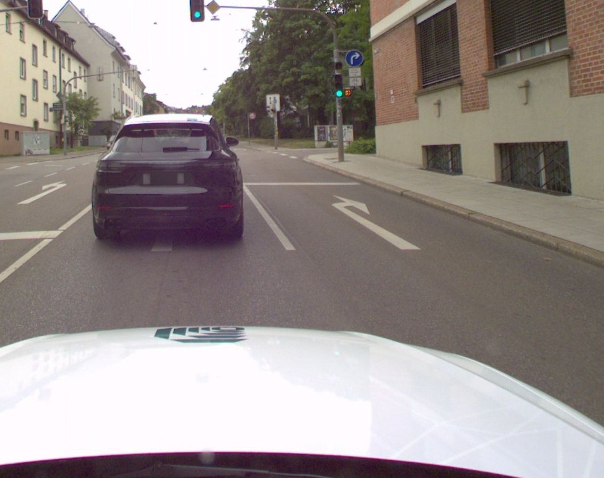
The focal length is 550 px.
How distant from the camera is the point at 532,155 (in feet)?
38.5

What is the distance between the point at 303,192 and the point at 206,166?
5.78 meters

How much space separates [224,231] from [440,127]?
32.0ft

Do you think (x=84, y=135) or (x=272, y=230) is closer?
(x=272, y=230)

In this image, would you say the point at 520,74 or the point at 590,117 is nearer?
the point at 590,117

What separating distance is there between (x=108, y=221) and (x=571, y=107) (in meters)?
8.10

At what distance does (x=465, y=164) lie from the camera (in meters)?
14.2

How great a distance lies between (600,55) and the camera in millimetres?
9469

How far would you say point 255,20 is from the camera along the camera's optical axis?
5102 cm

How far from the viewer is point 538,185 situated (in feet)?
38.9

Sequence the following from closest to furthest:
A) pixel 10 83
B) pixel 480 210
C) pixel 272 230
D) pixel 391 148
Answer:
pixel 272 230
pixel 480 210
pixel 391 148
pixel 10 83

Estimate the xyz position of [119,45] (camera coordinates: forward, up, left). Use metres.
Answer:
(69.28, 25.66, 24.96)

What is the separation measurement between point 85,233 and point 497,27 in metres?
9.90

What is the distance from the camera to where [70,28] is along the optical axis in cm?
6098

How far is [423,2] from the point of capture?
15246 mm

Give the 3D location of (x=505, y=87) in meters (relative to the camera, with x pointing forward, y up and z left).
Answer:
(12.08, 3.14, -4.10)

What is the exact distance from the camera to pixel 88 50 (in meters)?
61.8

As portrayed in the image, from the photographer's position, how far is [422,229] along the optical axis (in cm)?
838

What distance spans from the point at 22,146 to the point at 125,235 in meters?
33.5

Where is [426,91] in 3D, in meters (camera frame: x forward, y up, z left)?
(15.75, 4.07, -3.34)

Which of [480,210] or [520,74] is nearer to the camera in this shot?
[480,210]

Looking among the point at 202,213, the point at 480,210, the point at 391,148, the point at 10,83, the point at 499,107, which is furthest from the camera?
the point at 10,83

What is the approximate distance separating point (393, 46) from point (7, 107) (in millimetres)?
29261
